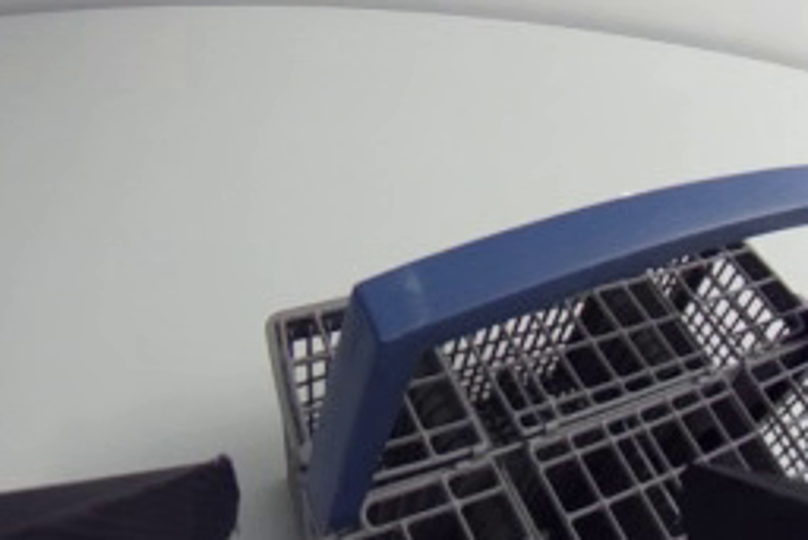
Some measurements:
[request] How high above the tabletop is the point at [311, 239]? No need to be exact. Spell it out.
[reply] zero centimetres
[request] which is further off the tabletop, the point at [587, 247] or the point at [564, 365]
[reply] the point at [587, 247]
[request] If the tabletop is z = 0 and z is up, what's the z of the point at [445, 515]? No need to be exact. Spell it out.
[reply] twelve centimetres
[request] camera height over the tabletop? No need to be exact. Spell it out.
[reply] thirty-two centimetres
